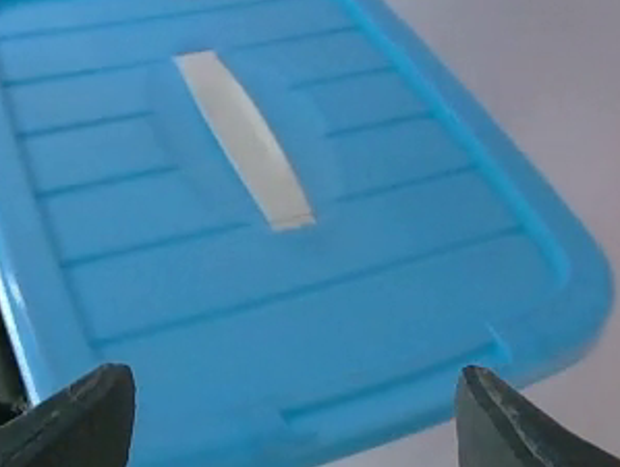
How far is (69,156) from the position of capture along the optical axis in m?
0.34

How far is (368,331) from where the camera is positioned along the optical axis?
0.29m

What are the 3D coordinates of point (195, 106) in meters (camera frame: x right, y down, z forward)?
(-0.051, -0.056, 0.365)

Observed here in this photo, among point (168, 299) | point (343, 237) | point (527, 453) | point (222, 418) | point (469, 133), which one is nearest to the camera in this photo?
point (527, 453)

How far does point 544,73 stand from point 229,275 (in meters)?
0.47

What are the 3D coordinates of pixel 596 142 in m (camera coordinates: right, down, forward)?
(0.245, -0.078, 0.690)

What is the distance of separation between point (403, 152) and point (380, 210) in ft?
0.12

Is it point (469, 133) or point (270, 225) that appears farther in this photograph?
point (469, 133)

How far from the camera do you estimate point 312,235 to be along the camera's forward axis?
0.32 m

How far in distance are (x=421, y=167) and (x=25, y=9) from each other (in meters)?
0.21

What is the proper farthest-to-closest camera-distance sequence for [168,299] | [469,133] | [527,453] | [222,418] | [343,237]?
[469,133] → [343,237] → [168,299] → [222,418] → [527,453]

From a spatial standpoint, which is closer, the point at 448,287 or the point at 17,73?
the point at 448,287

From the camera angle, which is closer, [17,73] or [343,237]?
[343,237]

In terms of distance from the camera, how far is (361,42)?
16.23 inches

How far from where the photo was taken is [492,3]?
68.3 cm

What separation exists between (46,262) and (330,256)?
0.11m

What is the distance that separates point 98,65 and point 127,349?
158 mm

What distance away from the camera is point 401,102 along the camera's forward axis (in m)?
0.38

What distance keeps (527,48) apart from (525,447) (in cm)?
63.1

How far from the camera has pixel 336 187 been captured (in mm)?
342

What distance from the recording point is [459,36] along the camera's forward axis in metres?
0.69

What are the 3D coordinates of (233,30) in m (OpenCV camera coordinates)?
(-0.038, -0.100, 0.407)

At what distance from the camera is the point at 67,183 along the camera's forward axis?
1.075 ft
